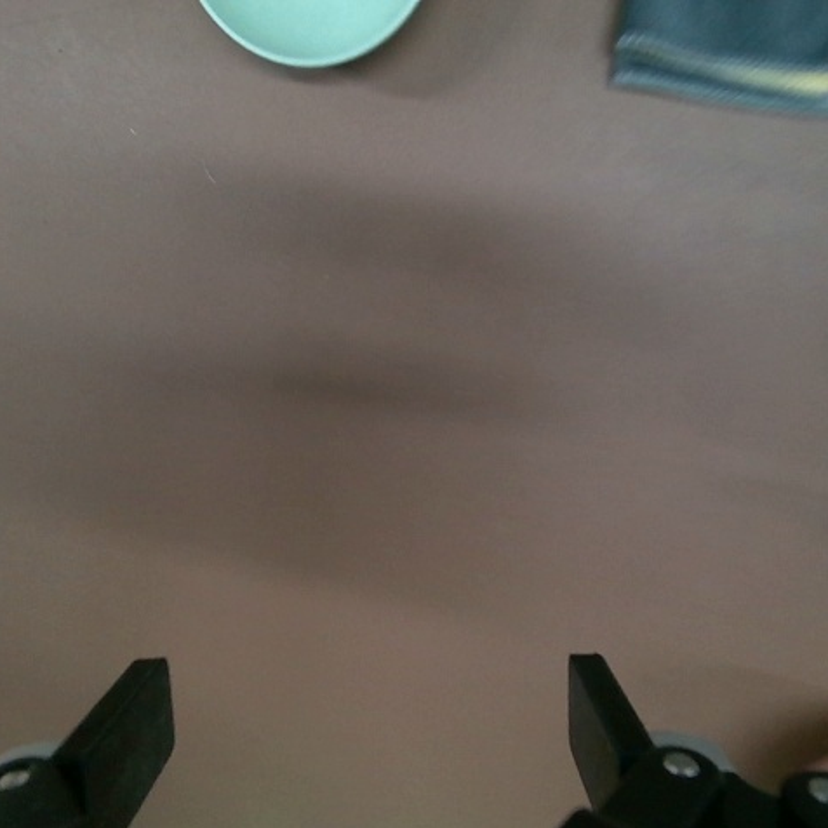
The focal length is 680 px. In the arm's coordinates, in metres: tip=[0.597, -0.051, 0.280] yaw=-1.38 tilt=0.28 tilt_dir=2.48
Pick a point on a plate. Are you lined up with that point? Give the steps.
Plate: at (298, 33)
Going straight down, the gripper lands at: (488, 386)
Error right in the image ≈ -0.105 m
Error up in the image ≈ 0.199 m
Image right, in the arm's axes = (cos(yaw), sin(yaw)) = (cos(-1.38), sin(-1.38)) = (0.190, -0.982)
Image up, in the arm's axes = (-sin(yaw), cos(yaw)) = (0.982, 0.190)
Move = error right × image right + error up × image up = -0.105 × (0.190, -0.982) + 0.199 × (0.982, 0.190) = (0.175, 0.141) m
New position = tip + move = (0.597, -0.051) + (0.175, 0.141) = (0.772, 0.090) m
Distance to move = √(0.175² + 0.141²) = 0.225 m
Lined up (within 0.02 m)? 0.225 ≥ 0.02, so no
